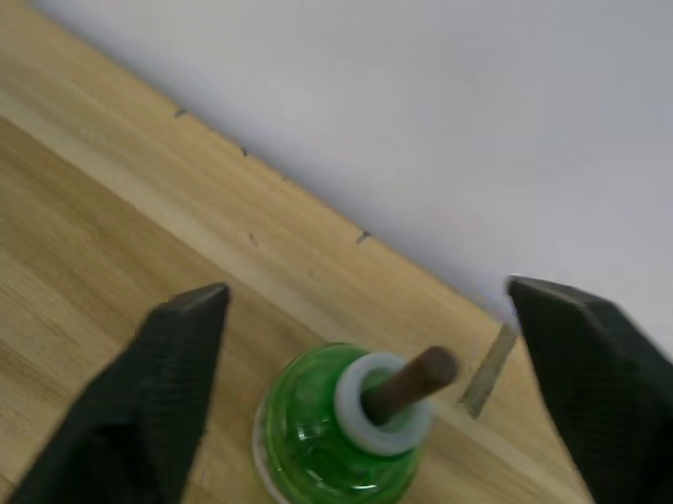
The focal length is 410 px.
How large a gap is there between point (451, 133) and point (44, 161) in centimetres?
15.2

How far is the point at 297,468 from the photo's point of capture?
105mm

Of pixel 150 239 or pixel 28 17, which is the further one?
pixel 28 17

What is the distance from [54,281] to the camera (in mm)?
130

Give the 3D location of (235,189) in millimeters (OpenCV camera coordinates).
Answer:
(-43, -26, 171)

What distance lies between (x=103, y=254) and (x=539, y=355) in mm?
133

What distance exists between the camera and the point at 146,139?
169 millimetres

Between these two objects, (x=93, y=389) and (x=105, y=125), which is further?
(x=105, y=125)

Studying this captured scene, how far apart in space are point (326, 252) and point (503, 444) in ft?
0.320

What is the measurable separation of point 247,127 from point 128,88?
5.4 centimetres

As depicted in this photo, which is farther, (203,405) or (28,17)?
(28,17)

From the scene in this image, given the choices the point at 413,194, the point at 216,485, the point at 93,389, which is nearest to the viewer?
the point at 93,389

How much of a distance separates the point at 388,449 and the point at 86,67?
0.195 m

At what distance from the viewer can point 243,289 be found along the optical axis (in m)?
0.150

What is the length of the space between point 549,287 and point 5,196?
6.56 inches

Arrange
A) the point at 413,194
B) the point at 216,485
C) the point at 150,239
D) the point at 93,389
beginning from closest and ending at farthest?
the point at 93,389 → the point at 216,485 → the point at 150,239 → the point at 413,194

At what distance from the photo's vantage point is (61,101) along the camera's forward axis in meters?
0.168

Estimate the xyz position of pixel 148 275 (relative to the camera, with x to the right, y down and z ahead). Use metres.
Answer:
(-0.064, 0.008, 0.138)

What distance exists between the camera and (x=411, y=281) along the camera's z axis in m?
0.176

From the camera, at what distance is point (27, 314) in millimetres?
123

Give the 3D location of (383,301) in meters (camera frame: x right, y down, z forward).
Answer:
(0.018, 0.020, 0.166)

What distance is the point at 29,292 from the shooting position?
0.126 metres

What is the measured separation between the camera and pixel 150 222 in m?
0.150
